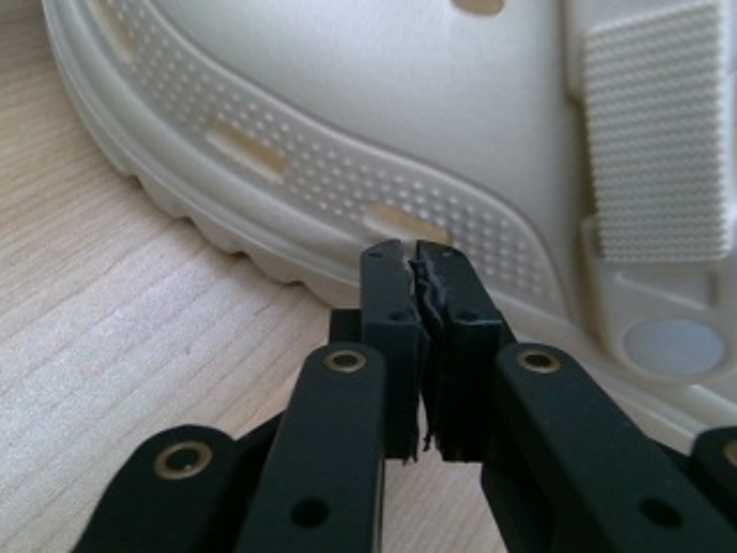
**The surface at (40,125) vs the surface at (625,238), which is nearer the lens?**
The surface at (625,238)

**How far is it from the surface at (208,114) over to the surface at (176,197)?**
Approx. 2.3 cm

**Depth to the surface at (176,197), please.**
Approx. 11.3 cm

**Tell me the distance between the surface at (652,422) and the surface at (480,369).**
Approx. 5.3 cm

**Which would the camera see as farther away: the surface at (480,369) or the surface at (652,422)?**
The surface at (652,422)

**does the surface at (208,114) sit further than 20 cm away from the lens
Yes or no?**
No

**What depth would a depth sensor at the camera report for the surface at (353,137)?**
Approx. 9.4 cm

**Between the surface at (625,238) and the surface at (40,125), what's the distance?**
Approx. 13.6 cm

